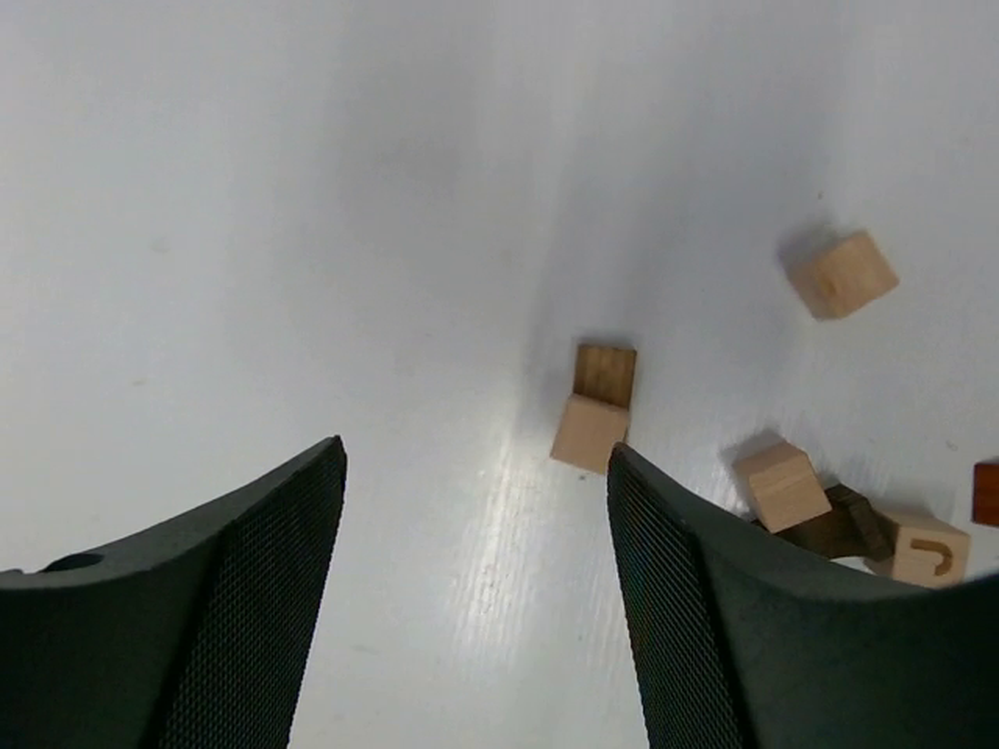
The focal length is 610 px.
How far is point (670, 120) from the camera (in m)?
0.31
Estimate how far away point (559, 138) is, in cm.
31.8
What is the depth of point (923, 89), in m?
0.29
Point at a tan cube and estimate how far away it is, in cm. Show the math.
Pixel: (595, 425)
Edge pixels: (581, 466), (601, 402)
Apparent size = √((601 − 581)² + (466 − 402)²) = 67 px
True size ≈ 3.1 cm
Distance from the camera = focal length × true size / apparent size = 610 × 3.1 / 67 = 28.2 cm
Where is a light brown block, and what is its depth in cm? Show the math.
Pixel: (778, 475)
Edge pixels: (765, 450), (800, 522)
Apparent size = √((800 − 765)² + (522 − 450)²) = 80 px
True size ≈ 3.6 cm
Distance from the camera = focal length × true size / apparent size = 610 × 3.6 / 80 = 27.4 cm
